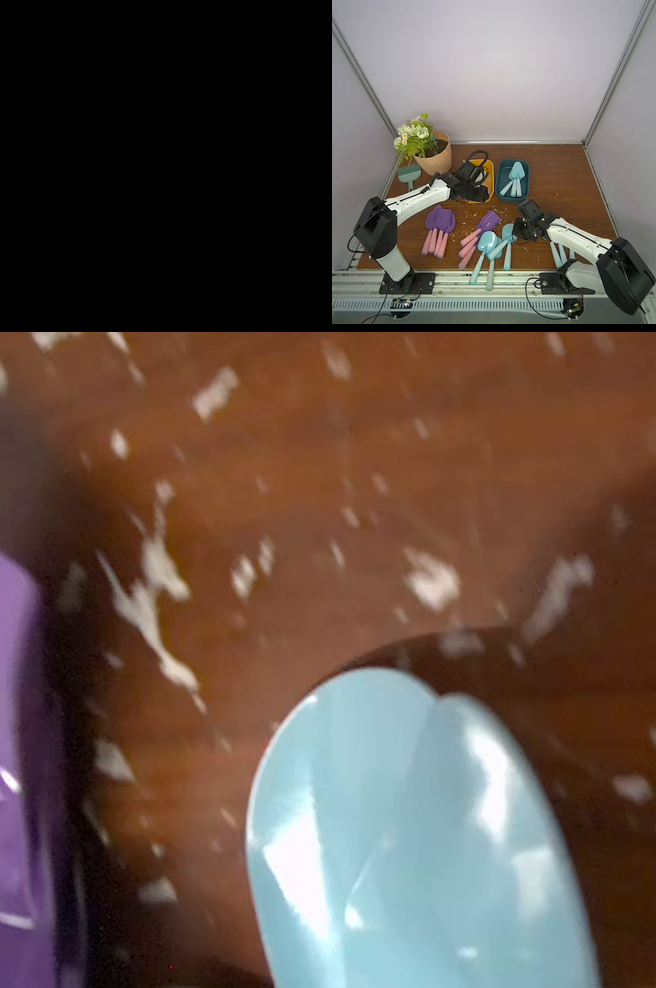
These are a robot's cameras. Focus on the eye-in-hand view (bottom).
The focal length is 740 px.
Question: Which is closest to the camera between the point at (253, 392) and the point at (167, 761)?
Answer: The point at (253, 392).

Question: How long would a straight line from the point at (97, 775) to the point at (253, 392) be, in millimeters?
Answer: 84 millimeters.

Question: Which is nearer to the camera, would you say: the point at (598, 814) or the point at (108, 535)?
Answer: The point at (598, 814).

